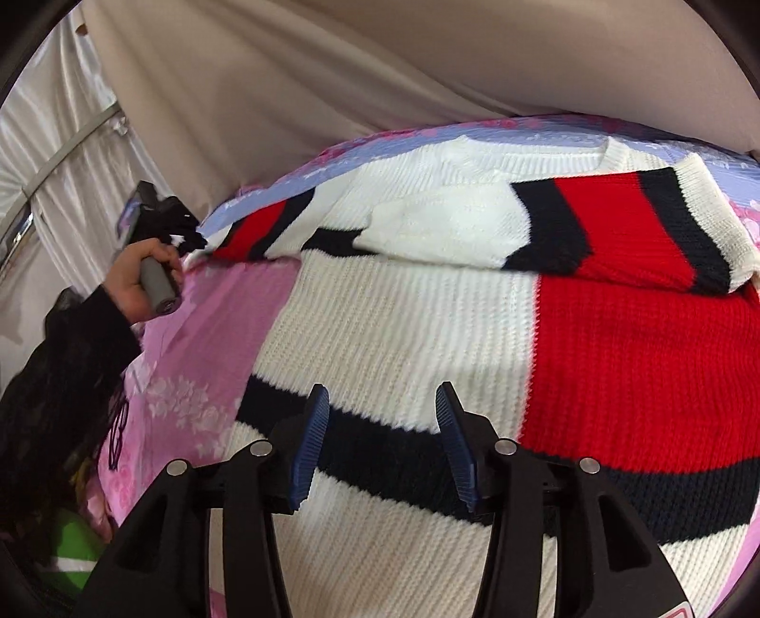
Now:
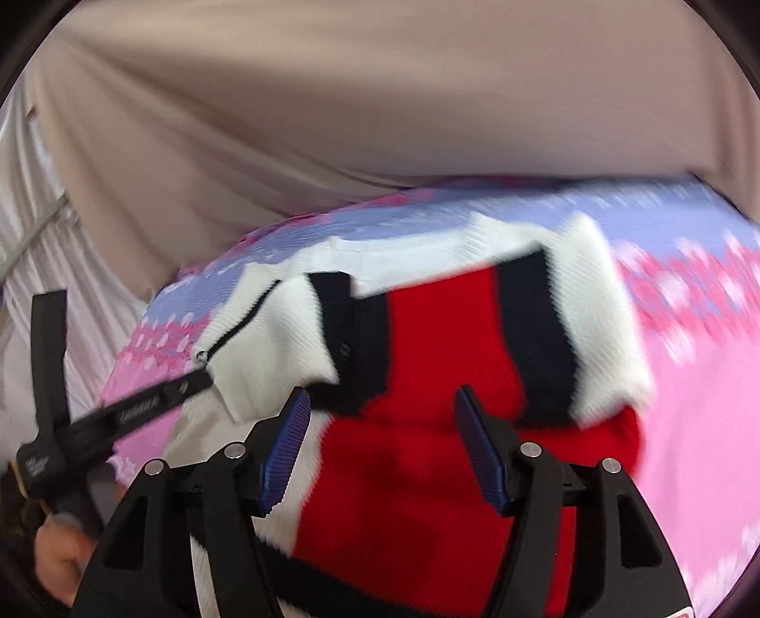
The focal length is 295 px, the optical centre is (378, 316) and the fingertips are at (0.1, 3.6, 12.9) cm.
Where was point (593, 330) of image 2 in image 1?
[722, 230]
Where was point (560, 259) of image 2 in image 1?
[684, 180]
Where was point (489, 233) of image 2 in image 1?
[622, 152]
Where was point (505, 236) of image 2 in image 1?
[634, 157]
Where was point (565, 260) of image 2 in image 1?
[688, 181]
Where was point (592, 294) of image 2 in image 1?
[714, 207]
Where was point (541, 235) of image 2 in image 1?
[662, 162]
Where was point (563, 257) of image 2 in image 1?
[686, 179]
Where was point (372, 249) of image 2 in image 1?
[511, 152]
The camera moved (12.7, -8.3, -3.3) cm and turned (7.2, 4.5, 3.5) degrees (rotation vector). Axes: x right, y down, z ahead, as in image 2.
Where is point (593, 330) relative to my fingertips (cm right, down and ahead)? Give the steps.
In image 1: (722, 230)
Lens distortion: too large to triangulate
Depth ≈ 16.6 cm
Right of the camera ≈ 15.1 cm
Down from the camera ≈ 1.0 cm
Offset = (right, down, depth) - fingertips = (15.1, 1.0, 16.6) - (0.1, 3.6, 12.9) = (15.0, -2.6, 3.7) cm
Between the fingers? no
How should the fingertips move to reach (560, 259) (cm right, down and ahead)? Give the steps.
In image 1: (684, 180)
Lens distortion: too large to triangulate
Depth ≈ 21.2 cm
Right of the camera ≈ 15.4 cm
Down from the camera ≈ -4.8 cm
Offset = (right, down, depth) - fingertips = (15.4, -4.8, 21.2) - (0.1, 3.6, 12.9) = (15.3, -8.4, 8.3) cm
Between the fingers? no
